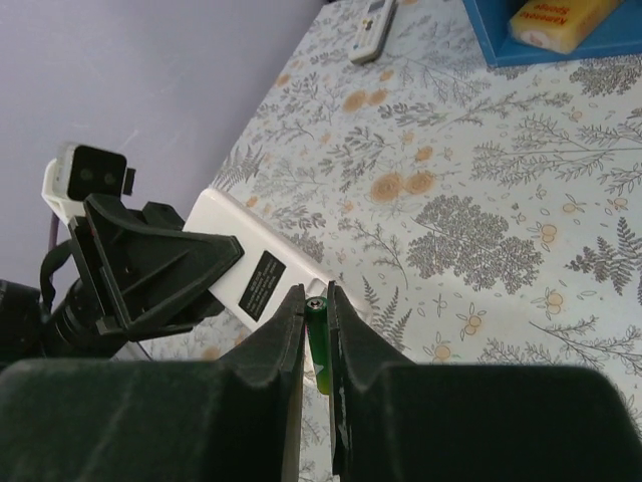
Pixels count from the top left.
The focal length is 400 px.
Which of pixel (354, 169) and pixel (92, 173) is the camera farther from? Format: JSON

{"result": "pixel (354, 169)"}

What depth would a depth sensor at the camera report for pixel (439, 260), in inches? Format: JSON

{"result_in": 14.4}

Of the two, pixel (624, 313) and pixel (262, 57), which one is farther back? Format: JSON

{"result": "pixel (262, 57)"}

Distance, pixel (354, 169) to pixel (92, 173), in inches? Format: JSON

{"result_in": 11.7}

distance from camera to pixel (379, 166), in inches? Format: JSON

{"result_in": 18.5}

